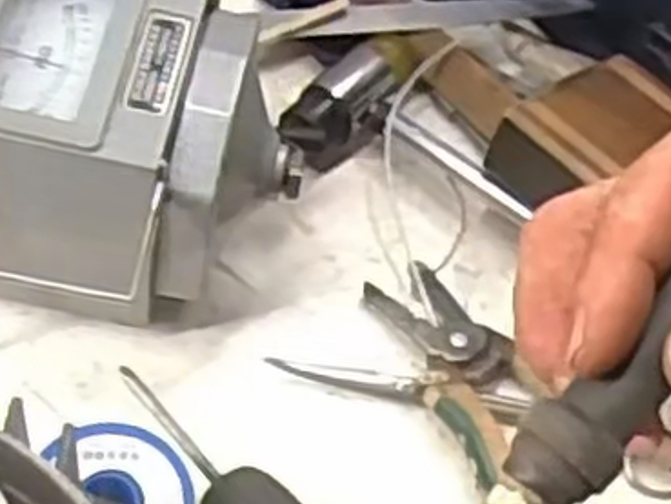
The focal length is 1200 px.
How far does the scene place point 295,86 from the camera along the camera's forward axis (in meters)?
0.641

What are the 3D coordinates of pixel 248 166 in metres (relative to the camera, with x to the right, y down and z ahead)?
(-0.037, -0.036, 0.515)

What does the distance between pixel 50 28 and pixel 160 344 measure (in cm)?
15.1

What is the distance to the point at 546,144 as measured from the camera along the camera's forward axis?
1.820 feet

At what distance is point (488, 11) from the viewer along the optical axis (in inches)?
25.40

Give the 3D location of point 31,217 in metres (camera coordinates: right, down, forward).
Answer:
(-0.124, -0.014, 0.484)

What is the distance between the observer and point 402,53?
630 mm

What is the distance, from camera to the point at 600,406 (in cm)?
25.7

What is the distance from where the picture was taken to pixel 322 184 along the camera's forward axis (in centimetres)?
60.9

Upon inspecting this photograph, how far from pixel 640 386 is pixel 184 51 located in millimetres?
272

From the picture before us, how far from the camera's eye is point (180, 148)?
462 mm

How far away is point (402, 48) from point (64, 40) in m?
0.208

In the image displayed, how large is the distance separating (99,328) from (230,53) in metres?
0.145

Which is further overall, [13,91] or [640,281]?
[13,91]

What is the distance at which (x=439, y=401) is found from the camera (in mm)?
532

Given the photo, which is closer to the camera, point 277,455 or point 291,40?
point 277,455

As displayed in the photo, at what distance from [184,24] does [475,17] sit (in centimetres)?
21.6

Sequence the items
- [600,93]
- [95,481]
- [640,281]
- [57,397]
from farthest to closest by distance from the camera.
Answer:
[600,93], [57,397], [95,481], [640,281]

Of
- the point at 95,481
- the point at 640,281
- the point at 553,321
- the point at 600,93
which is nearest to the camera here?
the point at 640,281

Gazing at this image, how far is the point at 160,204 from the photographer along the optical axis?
1.495ft

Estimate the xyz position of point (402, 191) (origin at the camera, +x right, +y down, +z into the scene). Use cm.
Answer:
(3.4, -3.0, 62.2)

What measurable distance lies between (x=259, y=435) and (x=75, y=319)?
9.9cm

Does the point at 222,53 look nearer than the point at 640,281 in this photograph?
No
